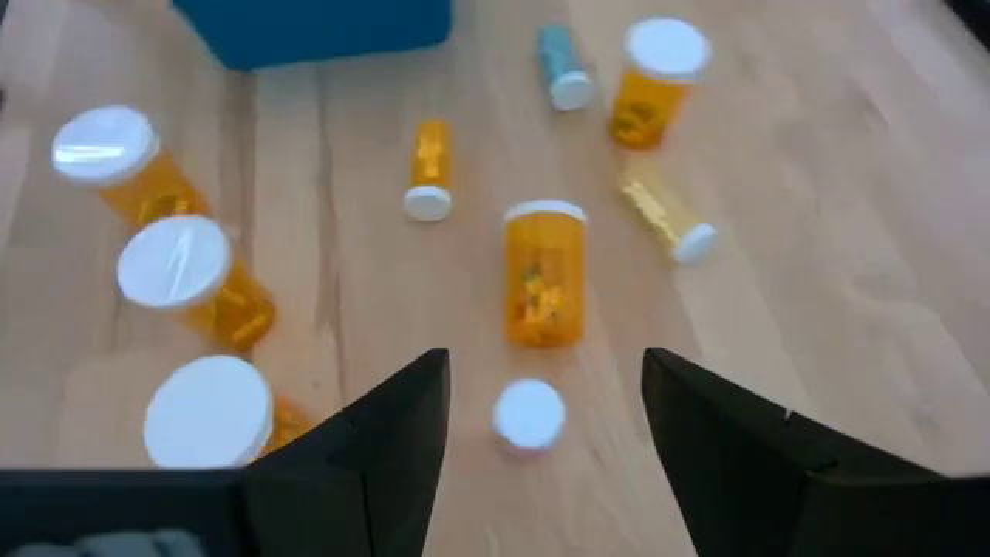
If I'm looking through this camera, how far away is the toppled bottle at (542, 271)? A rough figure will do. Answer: Roughly 10 inches
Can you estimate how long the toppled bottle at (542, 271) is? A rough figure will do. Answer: Roughly 3 inches
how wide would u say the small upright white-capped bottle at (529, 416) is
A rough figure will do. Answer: Roughly 1 inch
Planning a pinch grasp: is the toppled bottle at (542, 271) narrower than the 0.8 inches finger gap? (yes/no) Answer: No
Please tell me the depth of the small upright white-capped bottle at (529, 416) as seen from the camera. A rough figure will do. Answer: Roughly 7 inches
